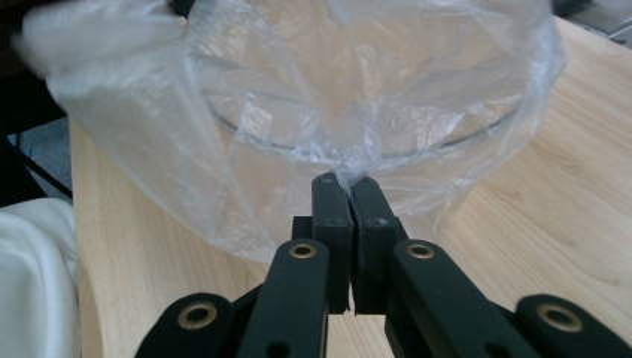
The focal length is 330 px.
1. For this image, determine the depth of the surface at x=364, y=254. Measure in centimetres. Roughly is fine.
8 centimetres.
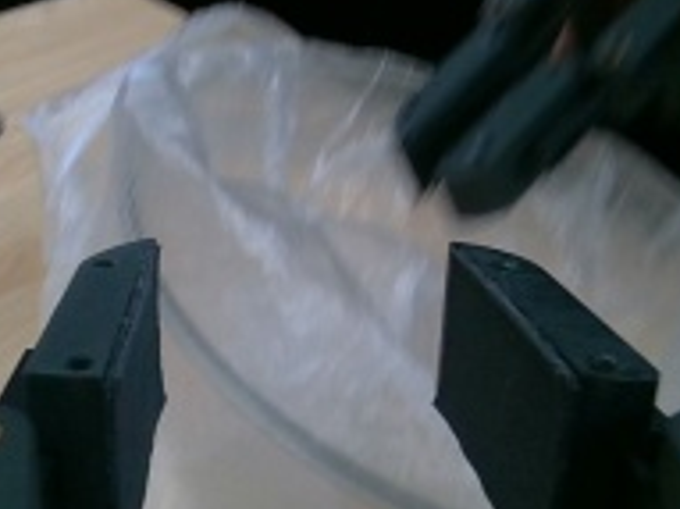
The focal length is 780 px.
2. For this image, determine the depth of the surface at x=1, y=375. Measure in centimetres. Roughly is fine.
29 centimetres.
